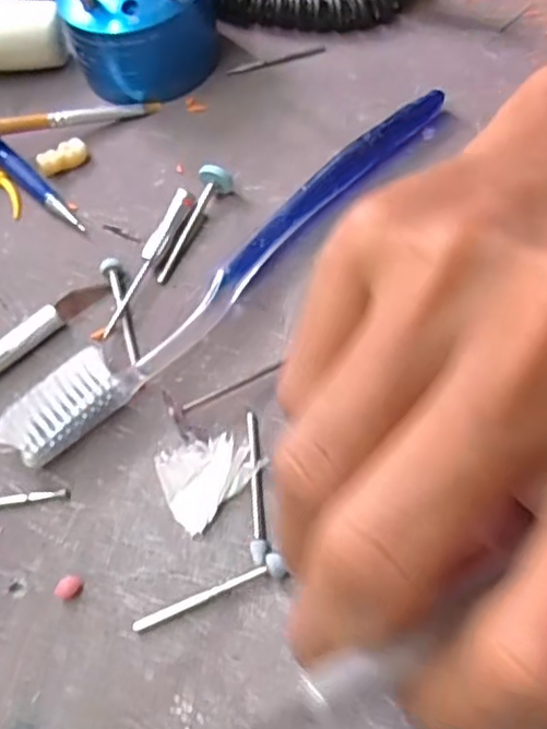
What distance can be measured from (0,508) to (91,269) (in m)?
0.084

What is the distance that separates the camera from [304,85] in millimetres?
274

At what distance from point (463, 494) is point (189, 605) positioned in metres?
0.101

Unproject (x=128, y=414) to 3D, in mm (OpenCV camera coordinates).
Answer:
(-44, 14, 216)

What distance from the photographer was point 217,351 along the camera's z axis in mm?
223

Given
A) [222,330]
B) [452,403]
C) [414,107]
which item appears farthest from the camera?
[414,107]

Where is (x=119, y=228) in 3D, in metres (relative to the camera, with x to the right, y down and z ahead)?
(-0.056, -0.050, 0.249)

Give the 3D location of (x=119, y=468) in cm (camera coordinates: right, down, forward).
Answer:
(-4.5, 2.9, 20.8)

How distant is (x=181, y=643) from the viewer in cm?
18.6

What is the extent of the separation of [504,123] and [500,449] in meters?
0.109

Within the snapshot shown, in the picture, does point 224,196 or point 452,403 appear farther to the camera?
point 224,196

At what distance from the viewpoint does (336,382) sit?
0.130 meters

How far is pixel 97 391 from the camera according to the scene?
0.207 meters

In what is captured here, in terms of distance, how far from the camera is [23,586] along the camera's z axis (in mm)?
196

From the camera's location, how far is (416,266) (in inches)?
4.99

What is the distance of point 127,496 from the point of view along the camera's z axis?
0.204 m

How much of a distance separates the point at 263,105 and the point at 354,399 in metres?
0.183

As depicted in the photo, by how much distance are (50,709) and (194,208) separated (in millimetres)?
155

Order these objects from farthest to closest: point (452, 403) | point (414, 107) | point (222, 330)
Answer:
point (414, 107)
point (222, 330)
point (452, 403)

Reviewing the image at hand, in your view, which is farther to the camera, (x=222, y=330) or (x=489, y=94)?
(x=489, y=94)

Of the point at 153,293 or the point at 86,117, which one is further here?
the point at 86,117

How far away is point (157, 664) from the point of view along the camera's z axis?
7.27 inches

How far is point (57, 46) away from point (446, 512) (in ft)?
0.832
